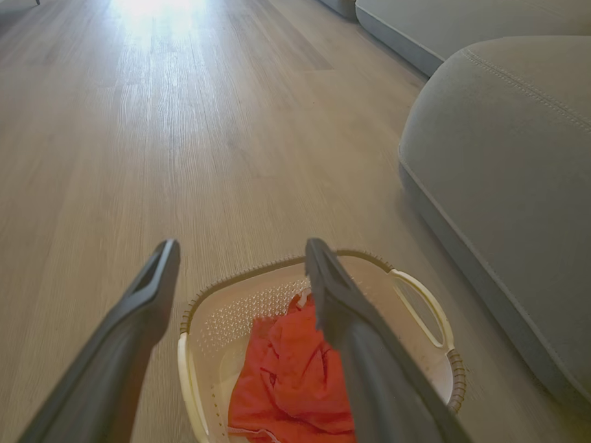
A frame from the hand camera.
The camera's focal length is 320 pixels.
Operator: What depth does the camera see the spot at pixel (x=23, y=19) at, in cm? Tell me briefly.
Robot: About 156.5 cm from the camera.
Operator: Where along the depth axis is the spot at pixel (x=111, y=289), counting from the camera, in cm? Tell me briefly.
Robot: The depth is 54.9 cm.
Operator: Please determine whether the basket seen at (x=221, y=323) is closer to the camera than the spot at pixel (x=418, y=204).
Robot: Yes.
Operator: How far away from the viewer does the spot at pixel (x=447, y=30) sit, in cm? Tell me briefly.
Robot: That's 105.2 cm.
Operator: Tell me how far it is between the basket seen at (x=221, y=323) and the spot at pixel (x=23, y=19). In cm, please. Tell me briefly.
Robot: Just about 227.0 cm.
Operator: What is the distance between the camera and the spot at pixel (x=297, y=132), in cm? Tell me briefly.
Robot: It's 94.6 cm away.
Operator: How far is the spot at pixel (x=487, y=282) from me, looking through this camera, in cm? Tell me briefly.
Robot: I'd say 52.8 cm.
